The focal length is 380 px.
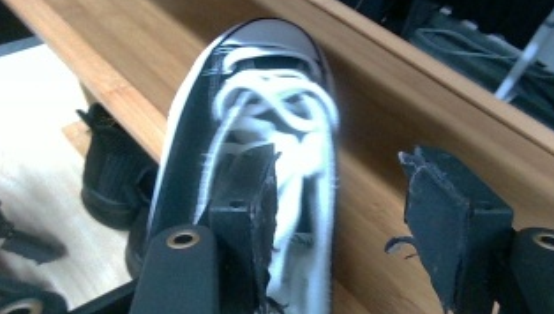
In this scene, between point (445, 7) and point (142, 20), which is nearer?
point (142, 20)

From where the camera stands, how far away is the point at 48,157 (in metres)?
0.44

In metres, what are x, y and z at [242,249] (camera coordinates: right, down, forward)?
(-0.006, 0.018, 0.075)

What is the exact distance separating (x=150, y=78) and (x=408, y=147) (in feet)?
0.59

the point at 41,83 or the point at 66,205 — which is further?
the point at 41,83

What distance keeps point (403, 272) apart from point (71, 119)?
44.1cm

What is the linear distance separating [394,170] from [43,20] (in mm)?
272

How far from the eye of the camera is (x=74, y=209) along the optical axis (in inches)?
15.99

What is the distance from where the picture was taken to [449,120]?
0.27 m

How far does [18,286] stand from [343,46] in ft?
1.09

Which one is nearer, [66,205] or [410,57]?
[410,57]

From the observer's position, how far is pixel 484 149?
256mm

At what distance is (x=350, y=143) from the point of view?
247mm

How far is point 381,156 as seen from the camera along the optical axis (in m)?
0.24

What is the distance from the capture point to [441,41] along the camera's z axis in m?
1.78

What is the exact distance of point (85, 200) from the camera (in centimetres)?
36.9

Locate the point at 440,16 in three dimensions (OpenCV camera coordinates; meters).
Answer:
(0.844, -0.725, 1.922)
